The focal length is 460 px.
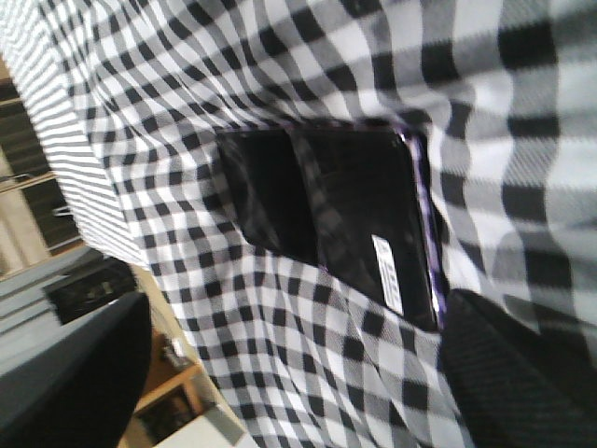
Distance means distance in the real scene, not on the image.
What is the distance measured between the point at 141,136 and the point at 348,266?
18.2 cm

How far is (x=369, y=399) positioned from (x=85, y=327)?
0.14m

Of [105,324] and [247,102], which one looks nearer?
[105,324]

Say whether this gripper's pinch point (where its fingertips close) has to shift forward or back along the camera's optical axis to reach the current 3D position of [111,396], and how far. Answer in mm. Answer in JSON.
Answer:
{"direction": "back", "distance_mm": 24}

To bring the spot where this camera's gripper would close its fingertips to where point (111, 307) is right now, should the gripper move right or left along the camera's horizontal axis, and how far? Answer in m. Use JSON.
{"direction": "left", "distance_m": 0.042}

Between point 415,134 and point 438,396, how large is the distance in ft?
0.32

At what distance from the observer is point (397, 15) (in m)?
0.12

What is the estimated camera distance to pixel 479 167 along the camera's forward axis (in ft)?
0.39

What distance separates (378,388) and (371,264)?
55 millimetres

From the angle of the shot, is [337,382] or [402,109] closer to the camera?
[402,109]

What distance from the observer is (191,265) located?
31.2 centimetres

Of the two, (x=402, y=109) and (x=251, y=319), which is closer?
(x=402, y=109)

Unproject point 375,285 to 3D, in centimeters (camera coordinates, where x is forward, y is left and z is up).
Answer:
(18.8, -3.0, -3.1)

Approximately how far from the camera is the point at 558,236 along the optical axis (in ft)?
0.36

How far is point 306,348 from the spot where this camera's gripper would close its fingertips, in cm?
13.1

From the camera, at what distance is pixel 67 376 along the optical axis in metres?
0.08

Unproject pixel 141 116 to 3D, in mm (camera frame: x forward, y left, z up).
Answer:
(298, 103, 60)

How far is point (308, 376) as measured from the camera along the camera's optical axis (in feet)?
0.80

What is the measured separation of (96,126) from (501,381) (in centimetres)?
32.2

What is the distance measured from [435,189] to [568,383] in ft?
0.24

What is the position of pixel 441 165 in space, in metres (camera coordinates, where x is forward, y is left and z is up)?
(0.133, -0.040, 0.013)

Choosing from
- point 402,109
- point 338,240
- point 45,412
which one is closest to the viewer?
point 45,412

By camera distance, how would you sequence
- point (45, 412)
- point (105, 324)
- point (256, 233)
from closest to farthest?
point (45, 412) → point (105, 324) → point (256, 233)

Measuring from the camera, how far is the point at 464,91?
0.11 m

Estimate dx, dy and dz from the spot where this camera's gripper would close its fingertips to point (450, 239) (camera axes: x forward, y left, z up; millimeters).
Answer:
(25, -46, 21)

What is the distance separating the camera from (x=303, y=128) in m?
0.19

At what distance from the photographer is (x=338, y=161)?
177 millimetres
